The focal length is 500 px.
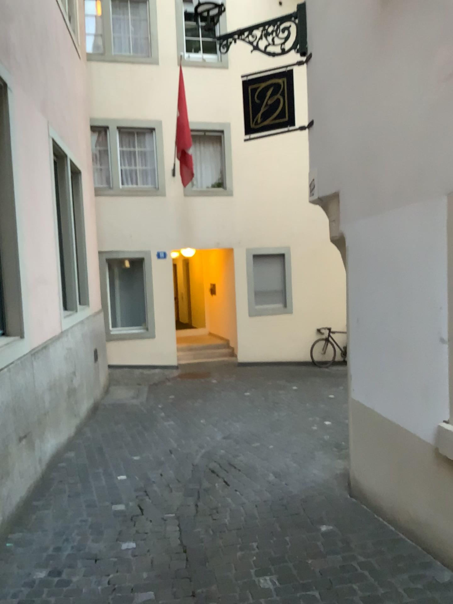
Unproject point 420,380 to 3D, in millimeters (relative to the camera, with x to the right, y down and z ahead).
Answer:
(1075, 467, 2789)

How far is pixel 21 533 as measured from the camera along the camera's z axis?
3287 mm

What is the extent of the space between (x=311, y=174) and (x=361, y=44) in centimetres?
117

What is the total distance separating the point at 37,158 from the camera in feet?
16.1

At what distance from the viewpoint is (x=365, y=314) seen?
3.41 meters

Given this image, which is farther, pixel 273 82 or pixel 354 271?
pixel 273 82

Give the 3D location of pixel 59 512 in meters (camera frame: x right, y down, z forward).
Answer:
(-1.20, 1.55, 3.62)

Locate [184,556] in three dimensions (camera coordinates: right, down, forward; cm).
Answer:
(-24, 152, 294)

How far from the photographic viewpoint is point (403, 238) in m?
2.89

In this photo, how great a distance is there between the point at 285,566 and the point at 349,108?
294 centimetres

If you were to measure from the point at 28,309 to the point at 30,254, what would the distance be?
503 mm

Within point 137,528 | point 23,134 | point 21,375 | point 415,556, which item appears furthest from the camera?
point 23,134

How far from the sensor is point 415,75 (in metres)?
2.70

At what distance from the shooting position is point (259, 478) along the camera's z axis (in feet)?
13.7

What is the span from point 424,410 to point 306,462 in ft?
6.59

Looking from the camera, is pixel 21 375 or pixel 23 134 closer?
pixel 21 375

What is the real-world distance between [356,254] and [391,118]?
960 millimetres

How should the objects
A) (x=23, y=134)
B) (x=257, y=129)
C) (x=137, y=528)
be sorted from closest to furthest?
(x=137, y=528)
(x=23, y=134)
(x=257, y=129)

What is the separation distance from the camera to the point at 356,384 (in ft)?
11.5

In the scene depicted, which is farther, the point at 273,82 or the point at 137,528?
the point at 273,82

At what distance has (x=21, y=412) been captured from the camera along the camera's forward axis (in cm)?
384

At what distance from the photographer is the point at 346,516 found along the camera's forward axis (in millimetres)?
3305

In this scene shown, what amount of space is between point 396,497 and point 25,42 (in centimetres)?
466
